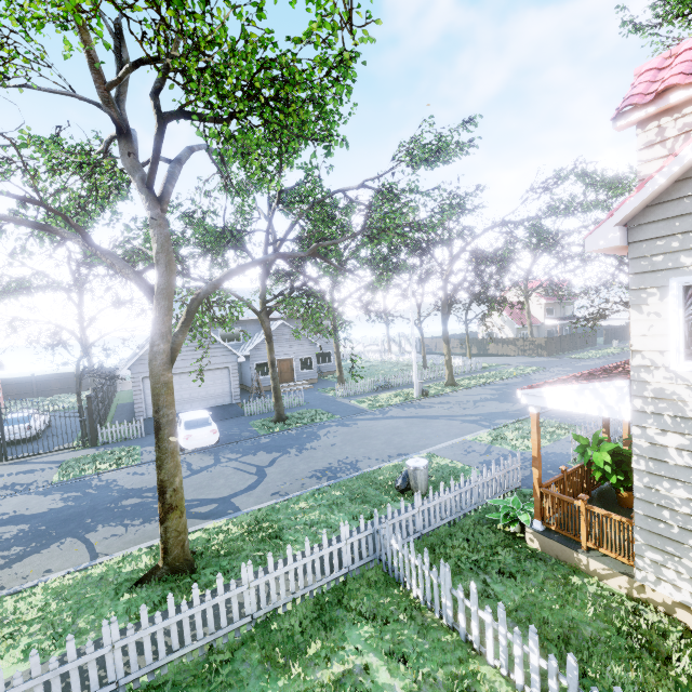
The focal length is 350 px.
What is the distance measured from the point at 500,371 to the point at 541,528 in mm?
26127

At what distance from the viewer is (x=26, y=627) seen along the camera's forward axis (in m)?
6.55

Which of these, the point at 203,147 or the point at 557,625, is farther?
the point at 203,147

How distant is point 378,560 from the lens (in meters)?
7.43

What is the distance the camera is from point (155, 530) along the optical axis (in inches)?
384

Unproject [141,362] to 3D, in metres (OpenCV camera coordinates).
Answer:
(-11.92, 0.97, 20.12)

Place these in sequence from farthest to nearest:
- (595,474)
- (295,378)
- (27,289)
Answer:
(295,378) > (27,289) > (595,474)

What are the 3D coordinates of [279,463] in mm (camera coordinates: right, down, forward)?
(-2674, 4718, 13914)

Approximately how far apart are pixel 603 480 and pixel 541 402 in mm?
3082

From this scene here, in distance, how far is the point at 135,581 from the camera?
7512 mm

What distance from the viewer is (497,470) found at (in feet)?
31.6

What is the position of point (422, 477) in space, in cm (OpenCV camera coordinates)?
(227, 391, 1029)

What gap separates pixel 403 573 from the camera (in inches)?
266

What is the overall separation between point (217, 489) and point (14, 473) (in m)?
10.0

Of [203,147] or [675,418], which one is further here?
[203,147]

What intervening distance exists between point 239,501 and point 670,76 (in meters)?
13.6

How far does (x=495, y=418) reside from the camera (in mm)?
17703

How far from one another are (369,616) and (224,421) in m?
16.6

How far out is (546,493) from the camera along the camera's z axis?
25.3 feet

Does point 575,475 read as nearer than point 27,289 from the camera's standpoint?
Yes

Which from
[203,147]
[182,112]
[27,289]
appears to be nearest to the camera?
[182,112]

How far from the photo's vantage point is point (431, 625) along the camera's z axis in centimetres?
584

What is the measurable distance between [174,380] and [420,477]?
1681 cm
